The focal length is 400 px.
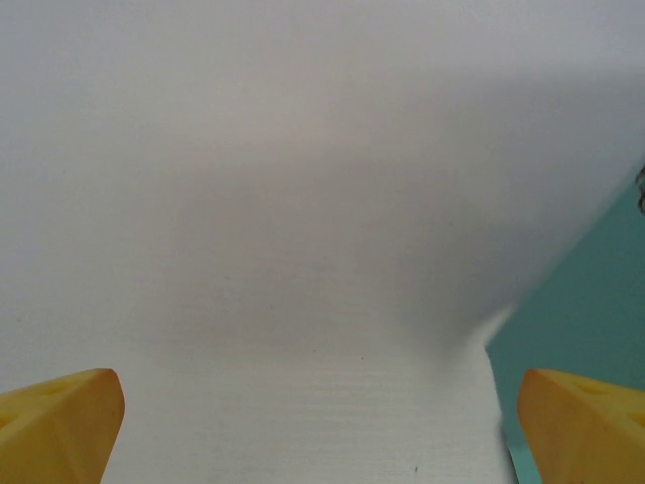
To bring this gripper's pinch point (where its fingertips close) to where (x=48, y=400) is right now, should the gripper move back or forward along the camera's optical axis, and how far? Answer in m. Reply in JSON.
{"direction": "back", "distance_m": 0.019}

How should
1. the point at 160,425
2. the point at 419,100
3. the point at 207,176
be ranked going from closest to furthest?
1. the point at 160,425
2. the point at 207,176
3. the point at 419,100

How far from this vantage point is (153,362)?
0.528 ft

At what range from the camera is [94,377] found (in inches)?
3.31

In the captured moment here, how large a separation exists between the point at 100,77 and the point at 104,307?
0.11 metres

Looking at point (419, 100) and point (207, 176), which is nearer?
point (207, 176)

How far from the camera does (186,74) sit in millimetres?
189

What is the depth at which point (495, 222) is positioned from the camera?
191 mm

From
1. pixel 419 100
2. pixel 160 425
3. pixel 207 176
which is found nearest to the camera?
pixel 160 425

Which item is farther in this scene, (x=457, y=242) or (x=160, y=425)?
(x=457, y=242)

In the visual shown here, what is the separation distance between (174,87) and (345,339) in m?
0.14

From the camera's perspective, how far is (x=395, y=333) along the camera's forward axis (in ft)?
0.57

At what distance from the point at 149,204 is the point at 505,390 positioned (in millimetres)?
172

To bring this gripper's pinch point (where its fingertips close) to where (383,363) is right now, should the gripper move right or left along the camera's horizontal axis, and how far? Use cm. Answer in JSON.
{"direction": "right", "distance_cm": 2.6}

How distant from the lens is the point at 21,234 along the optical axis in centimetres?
16.5

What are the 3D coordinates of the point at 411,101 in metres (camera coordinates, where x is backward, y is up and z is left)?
(-0.199, 0.071, -0.047)

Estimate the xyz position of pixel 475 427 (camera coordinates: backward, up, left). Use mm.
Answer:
(-170, -80, -68)

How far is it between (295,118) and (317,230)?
0.184 feet

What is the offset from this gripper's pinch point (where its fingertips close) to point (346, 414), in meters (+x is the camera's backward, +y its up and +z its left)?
(-0.072, -0.038, -0.009)

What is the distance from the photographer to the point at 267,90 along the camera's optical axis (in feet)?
0.63

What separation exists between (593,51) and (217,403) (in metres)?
0.27

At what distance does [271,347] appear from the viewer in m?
0.17

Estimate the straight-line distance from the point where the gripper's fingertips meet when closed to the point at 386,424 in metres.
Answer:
0.09

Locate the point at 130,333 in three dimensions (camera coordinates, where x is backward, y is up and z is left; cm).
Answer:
(-16.2, -3.8, 7.8)

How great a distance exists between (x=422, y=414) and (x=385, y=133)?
5.13 inches

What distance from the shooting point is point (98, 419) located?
3.34 inches

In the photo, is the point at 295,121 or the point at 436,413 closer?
the point at 436,413
